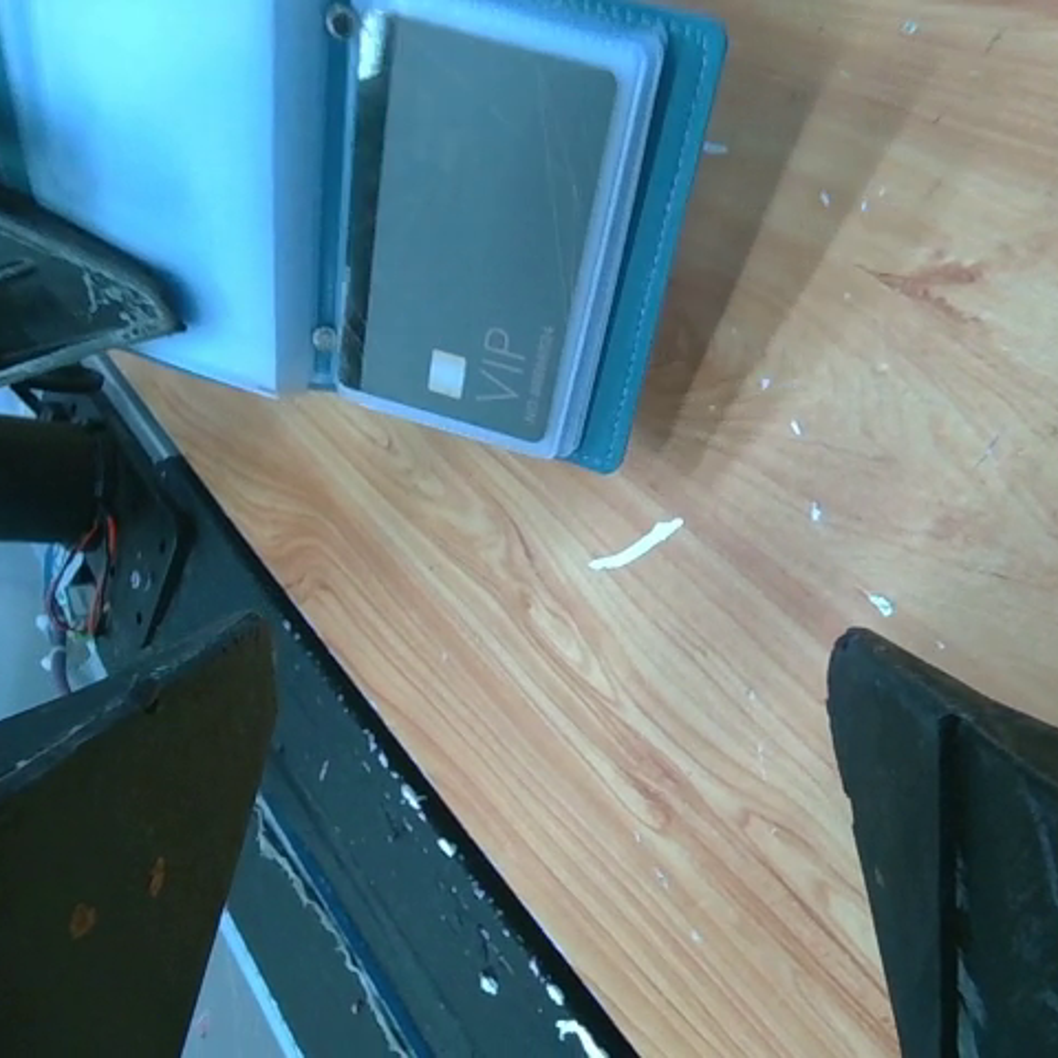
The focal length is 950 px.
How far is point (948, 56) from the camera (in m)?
0.205
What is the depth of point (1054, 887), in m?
0.075
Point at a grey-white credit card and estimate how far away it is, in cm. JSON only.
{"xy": [503, 89], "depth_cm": 19.0}
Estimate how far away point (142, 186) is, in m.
0.206
